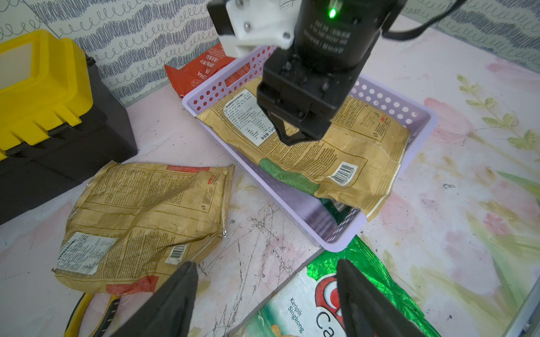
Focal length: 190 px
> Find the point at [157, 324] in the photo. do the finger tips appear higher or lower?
The finger tips are higher in the photo.
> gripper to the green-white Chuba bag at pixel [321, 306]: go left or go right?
That's right.
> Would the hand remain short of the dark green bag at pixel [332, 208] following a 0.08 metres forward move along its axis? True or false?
true
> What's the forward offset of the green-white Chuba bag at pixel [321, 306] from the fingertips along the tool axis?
8.4 centimetres or so.
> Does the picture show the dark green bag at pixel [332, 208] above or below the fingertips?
The dark green bag at pixel [332, 208] appears above the fingertips in the picture.
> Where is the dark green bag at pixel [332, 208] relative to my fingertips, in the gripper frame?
Move 10.8 centimetres to the right, 11.4 centimetres down and 18.5 centimetres forward.
